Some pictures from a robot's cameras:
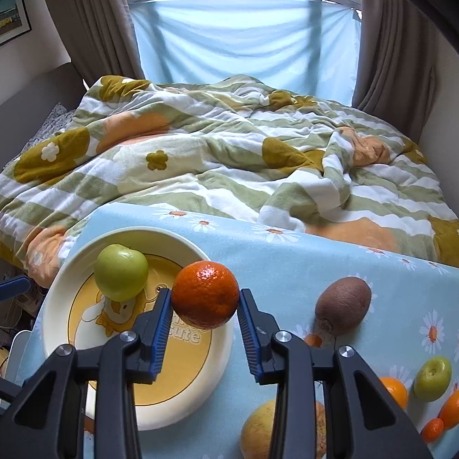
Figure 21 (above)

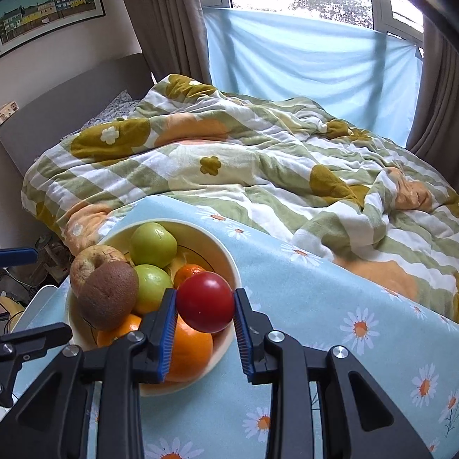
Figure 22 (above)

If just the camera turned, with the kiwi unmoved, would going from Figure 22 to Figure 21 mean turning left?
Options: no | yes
yes

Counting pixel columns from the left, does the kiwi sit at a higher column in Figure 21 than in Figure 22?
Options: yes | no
yes

